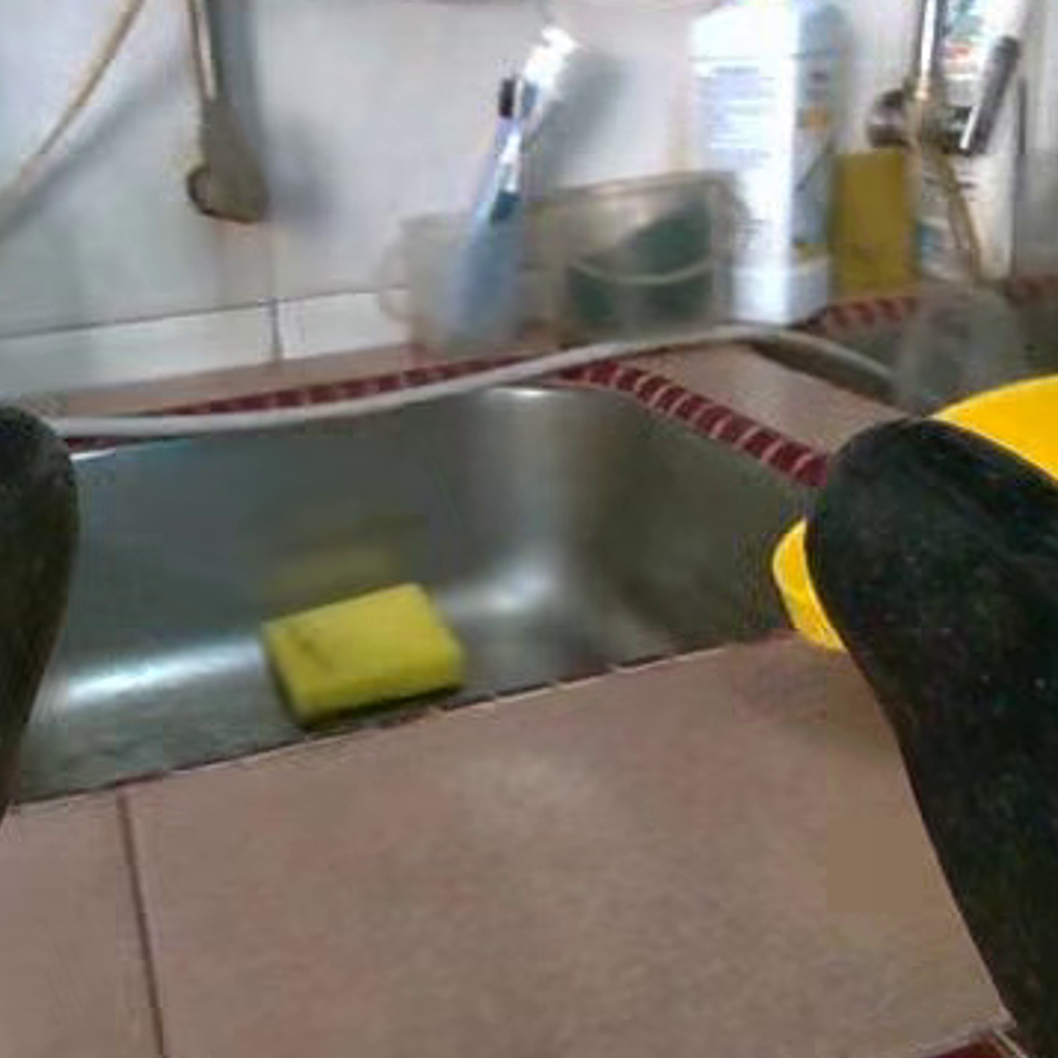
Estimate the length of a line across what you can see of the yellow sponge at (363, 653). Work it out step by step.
Actual span: about 9.7 cm
Edges: (278, 675), (450, 632)
Span in the image = sqrt((450 - 278)^2 + (675 - 632)^2) = 177 px
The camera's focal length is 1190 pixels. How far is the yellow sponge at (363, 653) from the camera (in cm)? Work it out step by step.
Depth = focal length * actual span / span in the image = 1190 * 9.7 / 177 = 65.2 cm
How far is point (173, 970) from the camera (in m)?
0.26
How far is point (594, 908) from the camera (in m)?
0.27
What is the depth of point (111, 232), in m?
0.69
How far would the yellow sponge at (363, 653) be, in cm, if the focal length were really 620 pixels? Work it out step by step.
Depth = focal length * actual span / span in the image = 620 * 9.7 / 177 = 34.0 cm
